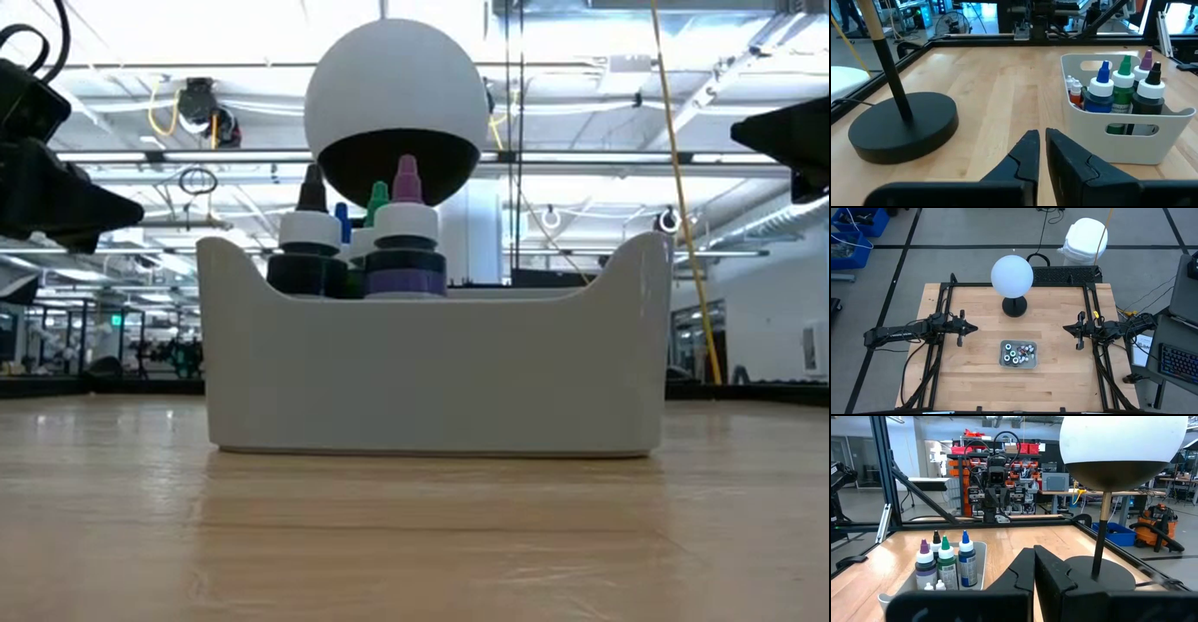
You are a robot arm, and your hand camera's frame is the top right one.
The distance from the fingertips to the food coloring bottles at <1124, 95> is 8 inches.
